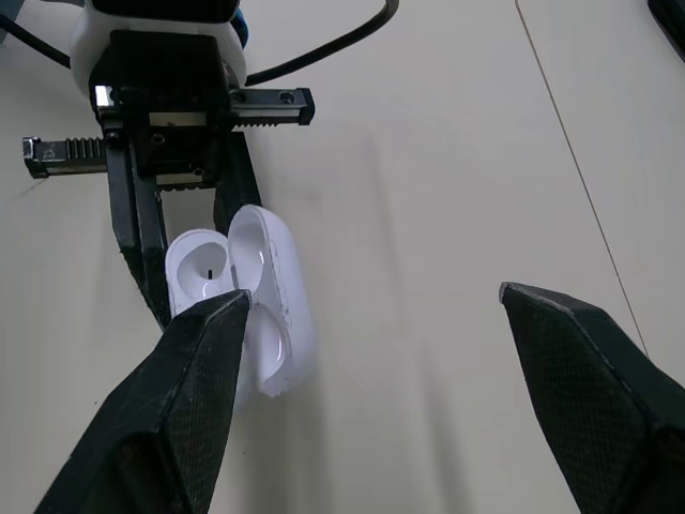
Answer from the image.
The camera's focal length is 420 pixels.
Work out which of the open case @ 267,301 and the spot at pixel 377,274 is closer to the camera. open case @ 267,301
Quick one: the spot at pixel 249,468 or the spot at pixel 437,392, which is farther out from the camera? spot at pixel 437,392
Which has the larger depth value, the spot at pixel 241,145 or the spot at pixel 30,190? spot at pixel 30,190
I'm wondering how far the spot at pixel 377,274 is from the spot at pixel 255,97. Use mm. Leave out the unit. 115
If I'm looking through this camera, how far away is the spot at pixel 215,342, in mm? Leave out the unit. 78
